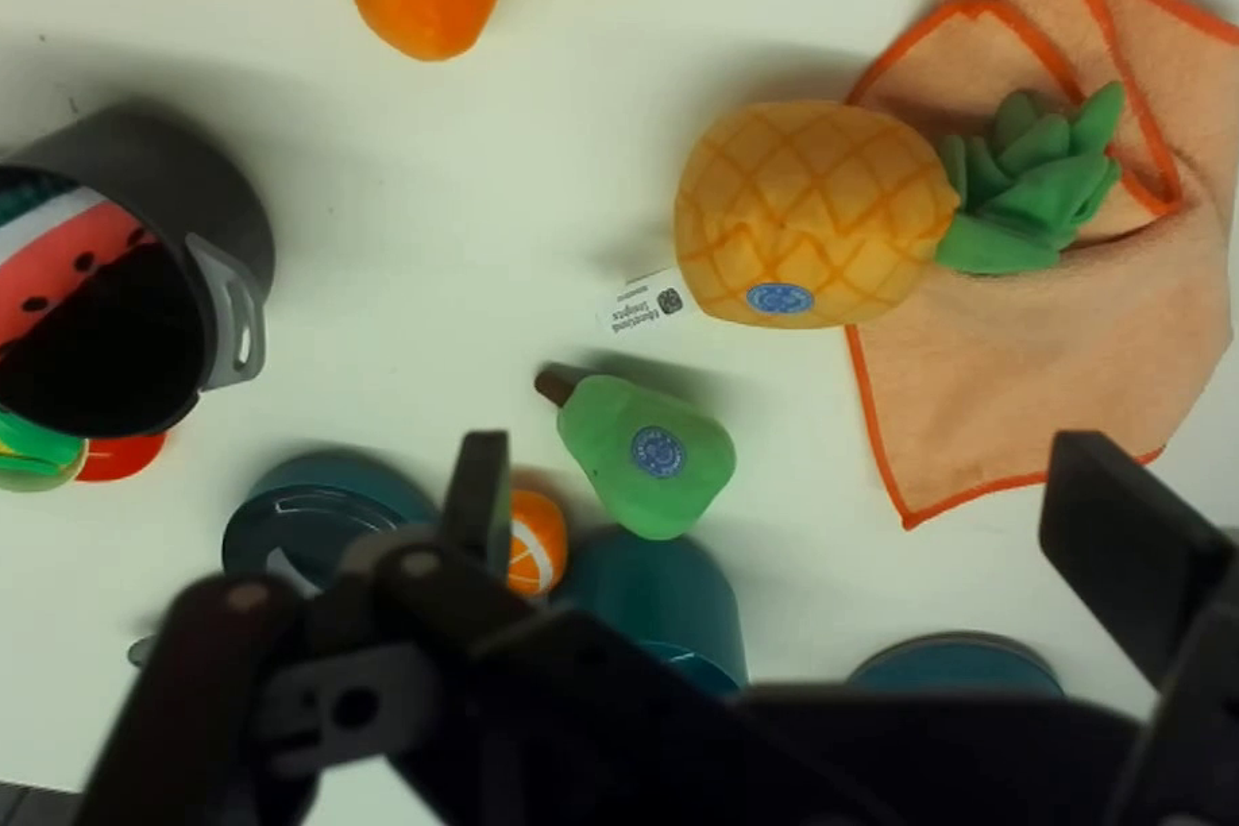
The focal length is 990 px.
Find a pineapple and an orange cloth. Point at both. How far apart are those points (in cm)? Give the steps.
Pineapple: pixel (822, 200), depth ≈ 32.8 cm
Orange cloth: pixel (1080, 344), depth ≈ 41.5 cm
Offset in the image plane ≈ 13.8 cm
Depth offset = 41.5 - 32.8 = 8.7 cm
Total distance = √(offset in the image plane² + depth offset²) = √(13.8² + 8.7²) = 16.3 cm
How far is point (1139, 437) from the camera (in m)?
0.444
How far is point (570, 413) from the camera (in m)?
0.452
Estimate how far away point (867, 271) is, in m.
0.338
